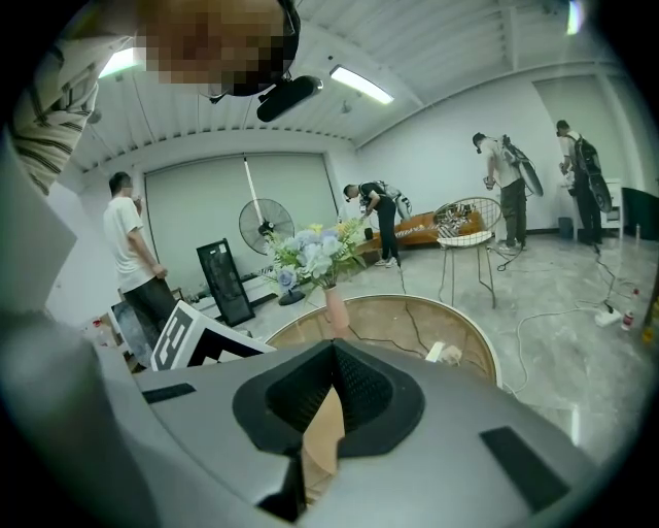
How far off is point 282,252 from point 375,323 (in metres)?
0.42

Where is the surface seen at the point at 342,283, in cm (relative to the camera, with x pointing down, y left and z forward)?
(28.2, -16.0, 217.4)

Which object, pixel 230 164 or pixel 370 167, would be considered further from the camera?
pixel 370 167

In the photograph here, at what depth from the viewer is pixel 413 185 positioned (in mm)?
2815

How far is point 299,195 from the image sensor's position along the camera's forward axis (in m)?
2.85

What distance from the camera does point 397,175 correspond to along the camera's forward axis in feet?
9.76

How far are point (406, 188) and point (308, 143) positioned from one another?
221.2 centimetres

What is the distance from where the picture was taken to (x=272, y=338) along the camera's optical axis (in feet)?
1.56

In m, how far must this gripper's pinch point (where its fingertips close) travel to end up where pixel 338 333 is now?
0.38

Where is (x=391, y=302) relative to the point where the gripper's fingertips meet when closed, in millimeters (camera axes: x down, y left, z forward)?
(91, -229, 432)

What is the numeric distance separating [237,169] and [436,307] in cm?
308.8

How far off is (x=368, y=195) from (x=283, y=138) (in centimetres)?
191.7

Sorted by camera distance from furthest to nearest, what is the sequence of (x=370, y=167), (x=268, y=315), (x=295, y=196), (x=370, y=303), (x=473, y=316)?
1. (x=370, y=167)
2. (x=295, y=196)
3. (x=268, y=315)
4. (x=473, y=316)
5. (x=370, y=303)

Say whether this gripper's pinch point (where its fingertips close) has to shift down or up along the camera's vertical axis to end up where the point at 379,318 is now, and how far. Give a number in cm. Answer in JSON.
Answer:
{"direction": "down", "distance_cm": 15.1}

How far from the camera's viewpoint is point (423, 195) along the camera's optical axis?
2744 mm

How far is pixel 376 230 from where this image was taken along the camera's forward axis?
3.58m

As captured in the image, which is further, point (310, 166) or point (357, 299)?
point (310, 166)

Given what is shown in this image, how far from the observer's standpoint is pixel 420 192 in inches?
108.75

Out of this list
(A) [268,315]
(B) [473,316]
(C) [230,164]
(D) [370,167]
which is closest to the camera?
(B) [473,316]

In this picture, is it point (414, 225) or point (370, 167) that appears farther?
point (370, 167)

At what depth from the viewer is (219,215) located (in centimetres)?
207.3

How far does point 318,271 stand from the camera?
33.1 centimetres

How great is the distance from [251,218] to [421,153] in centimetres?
323.7

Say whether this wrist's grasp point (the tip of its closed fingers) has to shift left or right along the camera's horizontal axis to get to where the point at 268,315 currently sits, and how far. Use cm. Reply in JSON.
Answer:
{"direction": "left", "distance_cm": 77.3}

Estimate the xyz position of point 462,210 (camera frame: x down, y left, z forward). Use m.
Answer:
(-0.880, -2.223, 2.097)

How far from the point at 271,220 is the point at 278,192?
3.390 ft

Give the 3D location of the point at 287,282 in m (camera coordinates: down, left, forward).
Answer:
(0.036, 0.082, 0.289)
